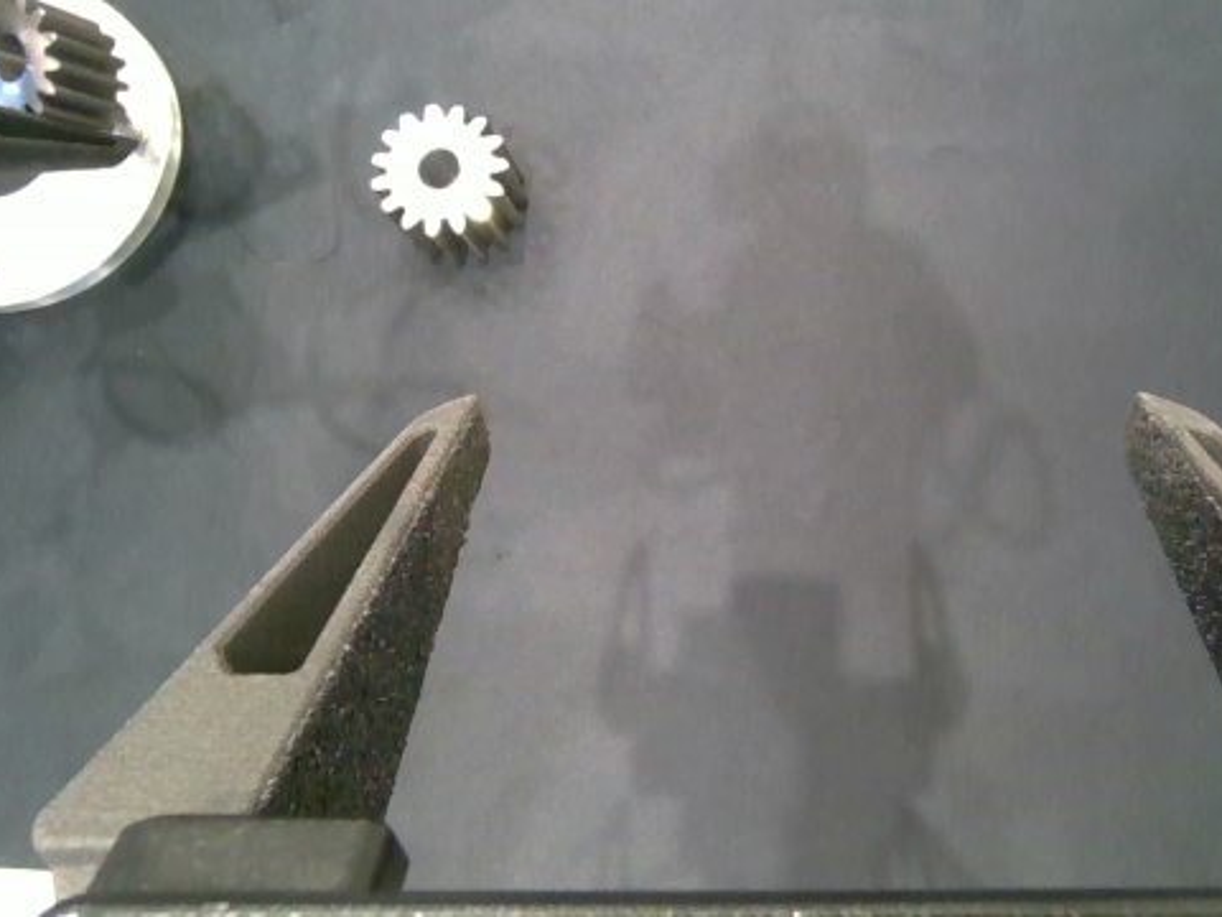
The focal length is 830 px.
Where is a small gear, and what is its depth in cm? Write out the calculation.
Location: (449, 182)
Endpoints: (406, 231), (495, 133)
Size in the image = √((495 - 406)² + (231 - 133)²) = 132 px
Real size ≈ 4.8 cm
Distance from the camera = focal length × real size / size in the image = 830 × 4.8 / 132 = 30.2 cm
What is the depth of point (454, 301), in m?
0.322
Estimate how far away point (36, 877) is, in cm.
30.0
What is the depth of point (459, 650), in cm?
30.7
